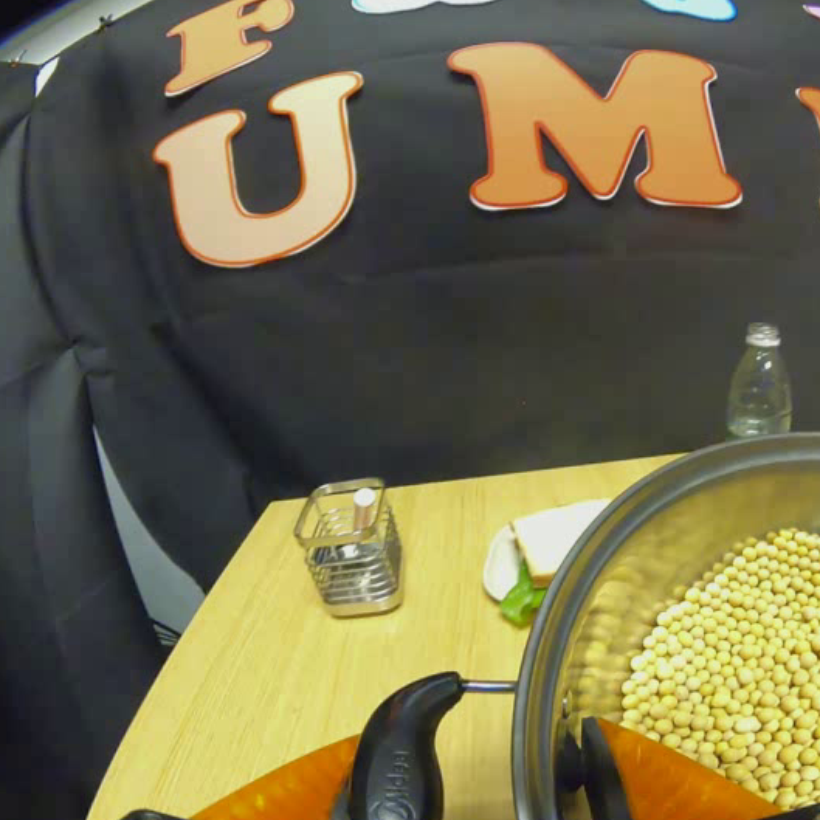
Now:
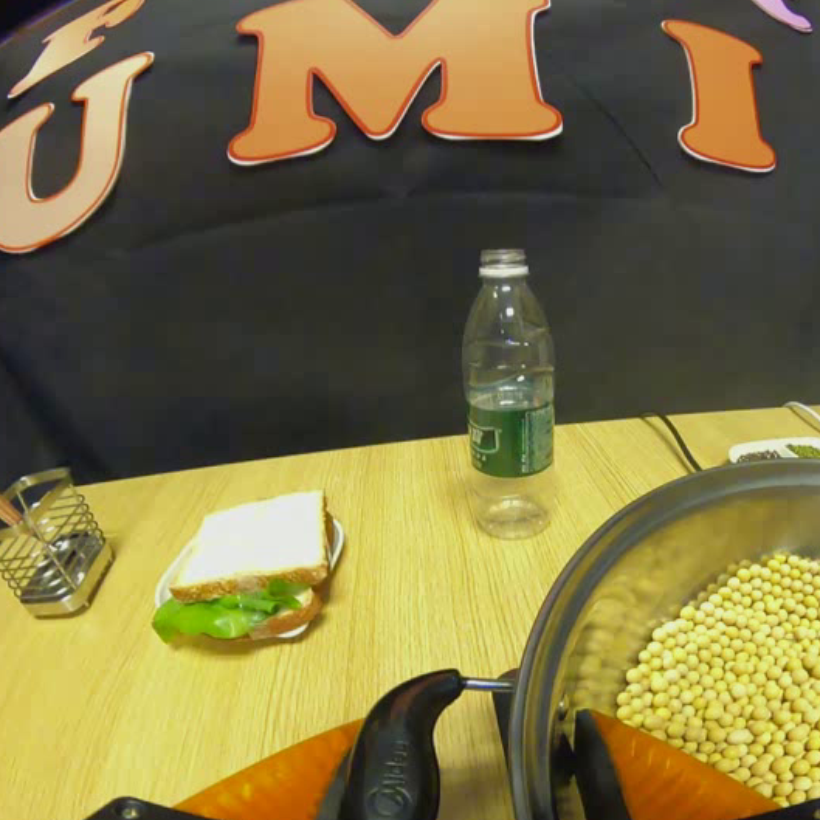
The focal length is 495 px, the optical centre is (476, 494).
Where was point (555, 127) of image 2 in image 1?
[737, 197]
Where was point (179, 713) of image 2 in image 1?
hidden
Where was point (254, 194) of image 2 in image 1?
[491, 235]
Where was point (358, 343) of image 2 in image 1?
[583, 374]
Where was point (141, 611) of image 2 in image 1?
[467, 602]
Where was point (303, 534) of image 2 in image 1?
hidden
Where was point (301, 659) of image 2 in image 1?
hidden
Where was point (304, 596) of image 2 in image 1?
hidden
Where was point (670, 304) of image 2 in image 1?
[816, 345]
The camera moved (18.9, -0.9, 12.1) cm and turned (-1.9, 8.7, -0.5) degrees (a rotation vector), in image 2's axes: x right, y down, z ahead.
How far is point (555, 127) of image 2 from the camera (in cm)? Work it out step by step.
Same point in image 1: (737, 197)
Lens distortion: too large to triangulate
Depth ≈ 40.4 cm
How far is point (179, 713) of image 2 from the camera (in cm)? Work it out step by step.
Same point in image 1: hidden, so can't triangulate
Depth ≈ 24.0 cm
